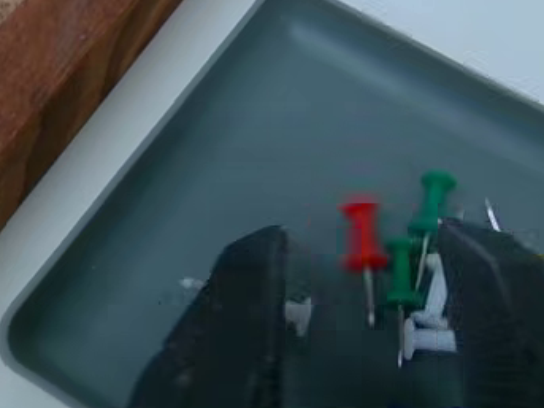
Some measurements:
Depth to the point at <61, 224>, please. [cm] Digits only.
Answer:
12
Depth to the point at <251, 162>, please. [cm] Digits only.
Answer:
12
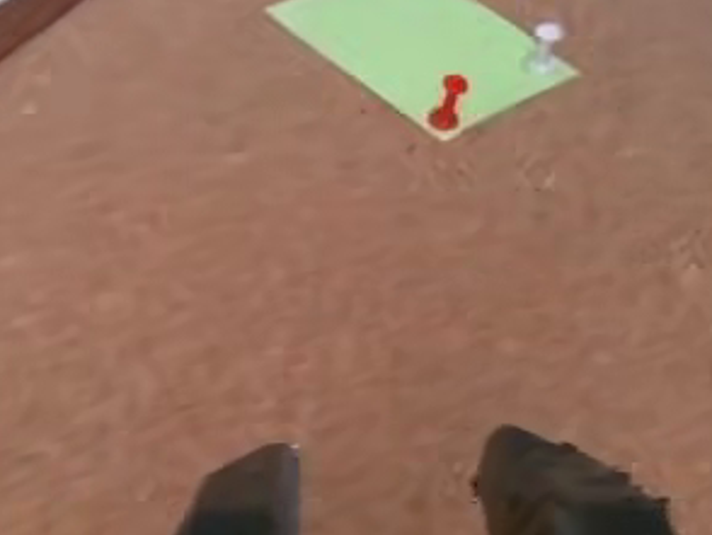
Depth to the point at <328, 71>, please. [cm] Digits only.
Answer:
26
Depth to the point at <471, 85>, please. [cm] Digits only.
Answer:
26
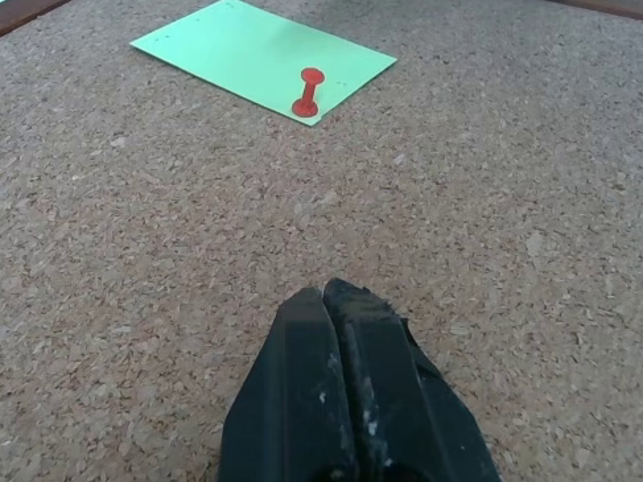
Depth to the point at <58, 238>, please. [cm] Digits only.
Answer:
12
Depth to the point at <97, 192>, please. [cm] Digits only.
Answer:
13
